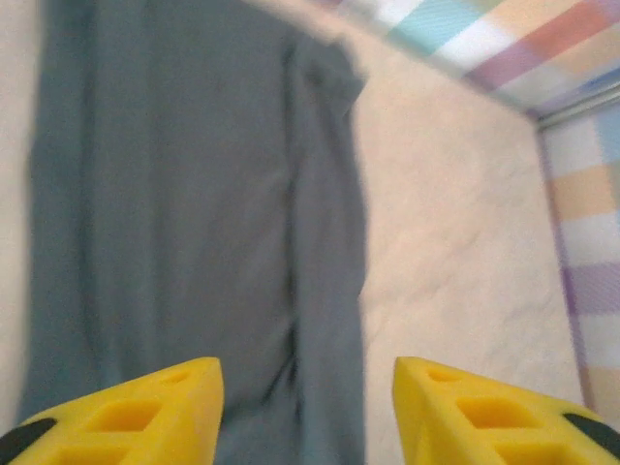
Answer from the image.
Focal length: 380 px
1. Is the spot at (115, 346) less than 60 centimetres out from the lens?
a) No
b) Yes
b
2. Using depth, how far is the spot at (510, 266) from the spot at (594, 212)?
a) 26.9 centimetres
b) 54.8 centimetres
c) 38.4 centimetres
a
3. In this photo, does the spot at (62, 105) lie less than 17 centimetres from the point the shot was taken from?
a) No
b) Yes
a
4. Could you estimate how far the spot at (545, 118) is from the camera?
a) 105.8 centimetres
b) 73.4 centimetres
c) 152.5 centimetres
b
5. Work out how far the spot at (557, 56) is from the camera's viewpoint.
a) 10.5 centimetres
b) 18.5 centimetres
c) 32.9 centimetres
d) 58.3 centimetres
d
6. Determine the distance from the spot at (557, 56) to the spot at (62, 105).
a) 45.7 centimetres
b) 67.2 centimetres
b
7. hey which is further back, the spot at (510, 266) or the spot at (67, 371)
a) the spot at (510, 266)
b) the spot at (67, 371)
a
